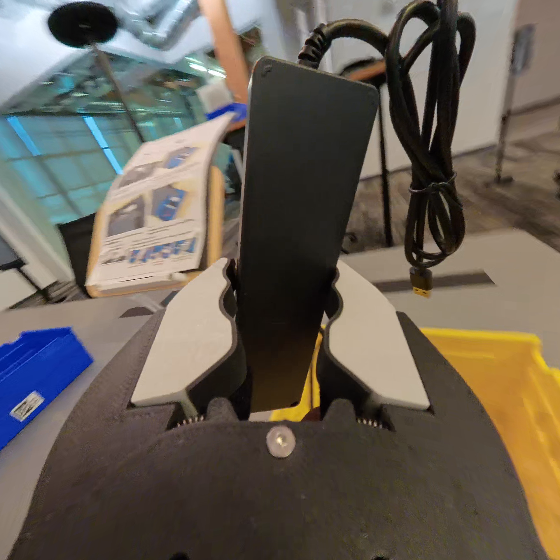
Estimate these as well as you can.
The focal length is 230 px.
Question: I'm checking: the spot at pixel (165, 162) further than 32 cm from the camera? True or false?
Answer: True.

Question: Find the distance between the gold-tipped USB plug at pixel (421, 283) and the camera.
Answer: Roughly 17.9 cm.

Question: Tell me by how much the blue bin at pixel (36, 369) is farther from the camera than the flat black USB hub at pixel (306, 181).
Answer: Roughly 38.3 cm.

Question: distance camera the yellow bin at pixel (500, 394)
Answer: Roughly 23.7 cm.

